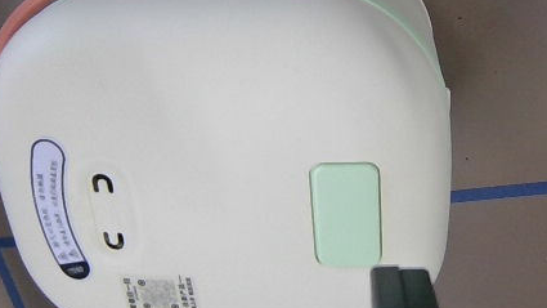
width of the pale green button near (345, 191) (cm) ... 2.5
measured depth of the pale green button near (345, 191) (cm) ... 22.0
